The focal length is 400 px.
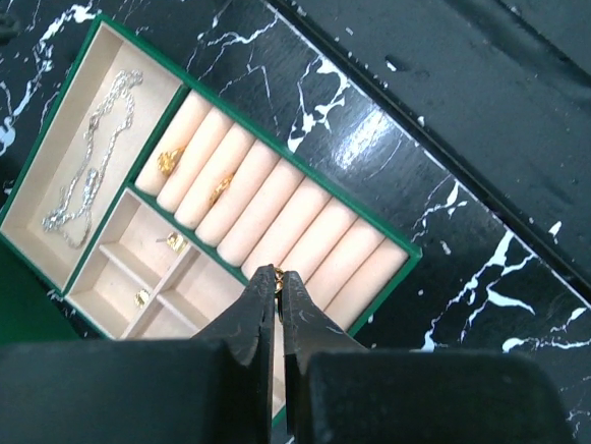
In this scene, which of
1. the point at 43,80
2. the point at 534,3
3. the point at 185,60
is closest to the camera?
the point at 534,3

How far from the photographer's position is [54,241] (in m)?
0.262

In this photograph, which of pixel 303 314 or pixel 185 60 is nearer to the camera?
pixel 303 314

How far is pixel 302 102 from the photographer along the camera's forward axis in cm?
21.4

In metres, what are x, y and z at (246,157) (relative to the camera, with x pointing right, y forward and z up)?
(-0.026, 0.208, 0.034)

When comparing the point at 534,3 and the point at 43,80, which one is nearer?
the point at 534,3

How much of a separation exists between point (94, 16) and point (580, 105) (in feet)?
0.887

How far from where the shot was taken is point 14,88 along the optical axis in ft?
0.868

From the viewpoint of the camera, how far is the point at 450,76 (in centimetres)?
19.2

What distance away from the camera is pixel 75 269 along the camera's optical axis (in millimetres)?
237

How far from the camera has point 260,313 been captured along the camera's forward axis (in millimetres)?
99

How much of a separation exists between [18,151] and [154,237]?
0.123 metres

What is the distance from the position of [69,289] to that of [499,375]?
26.0 centimetres

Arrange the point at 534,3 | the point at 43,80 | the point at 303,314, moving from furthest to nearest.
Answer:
1. the point at 43,80
2. the point at 534,3
3. the point at 303,314

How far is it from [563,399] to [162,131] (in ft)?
0.710

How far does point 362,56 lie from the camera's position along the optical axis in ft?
0.664

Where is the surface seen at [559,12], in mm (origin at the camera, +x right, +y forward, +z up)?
(115, 176, 91)

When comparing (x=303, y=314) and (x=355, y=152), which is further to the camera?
(x=355, y=152)

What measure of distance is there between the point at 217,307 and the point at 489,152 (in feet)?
0.556

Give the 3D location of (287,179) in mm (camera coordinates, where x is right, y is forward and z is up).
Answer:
(-4, 202, 21)

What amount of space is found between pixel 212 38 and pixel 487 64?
14.5 centimetres

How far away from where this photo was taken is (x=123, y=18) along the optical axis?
23.8 cm

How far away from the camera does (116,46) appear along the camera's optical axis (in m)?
0.233
